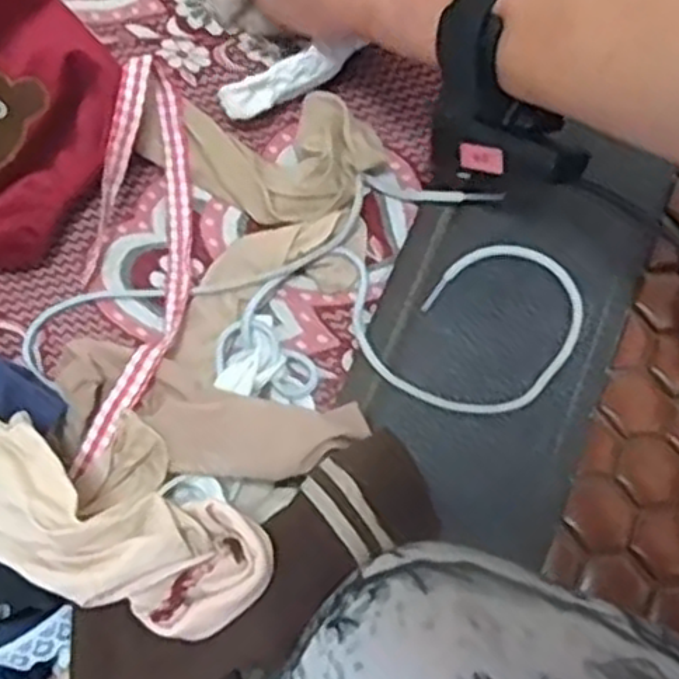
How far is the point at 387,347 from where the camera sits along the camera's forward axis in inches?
17.59

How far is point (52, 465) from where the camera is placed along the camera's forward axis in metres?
0.346

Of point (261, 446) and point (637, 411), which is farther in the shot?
point (637, 411)

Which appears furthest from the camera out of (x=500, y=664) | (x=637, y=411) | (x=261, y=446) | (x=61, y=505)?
(x=637, y=411)

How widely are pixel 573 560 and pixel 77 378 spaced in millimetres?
241

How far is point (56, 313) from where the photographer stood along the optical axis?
1.537ft

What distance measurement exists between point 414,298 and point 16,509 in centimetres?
21.8

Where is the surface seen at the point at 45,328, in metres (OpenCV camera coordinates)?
(-0.154, -0.006, 0.465)

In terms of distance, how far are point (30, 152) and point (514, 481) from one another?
30.4 centimetres

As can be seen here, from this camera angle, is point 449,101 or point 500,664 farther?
point 449,101

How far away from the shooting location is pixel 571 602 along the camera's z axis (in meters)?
0.333

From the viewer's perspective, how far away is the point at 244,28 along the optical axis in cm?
53.5

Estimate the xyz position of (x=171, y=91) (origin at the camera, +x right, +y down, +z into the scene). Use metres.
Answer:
(-0.091, -0.135, 0.489)

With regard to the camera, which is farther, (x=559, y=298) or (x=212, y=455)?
(x=559, y=298)

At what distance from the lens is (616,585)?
0.417 meters

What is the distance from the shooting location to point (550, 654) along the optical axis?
12.10 inches

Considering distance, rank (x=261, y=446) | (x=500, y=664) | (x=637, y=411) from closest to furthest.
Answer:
1. (x=500, y=664)
2. (x=261, y=446)
3. (x=637, y=411)

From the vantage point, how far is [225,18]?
1.759ft

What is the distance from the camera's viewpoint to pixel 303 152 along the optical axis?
482 millimetres

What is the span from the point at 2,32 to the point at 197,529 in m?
0.305

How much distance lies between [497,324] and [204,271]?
0.514ft

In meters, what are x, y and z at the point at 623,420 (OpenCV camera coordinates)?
(0.139, 0.040, 0.452)

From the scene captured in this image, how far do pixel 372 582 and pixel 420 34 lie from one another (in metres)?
0.247
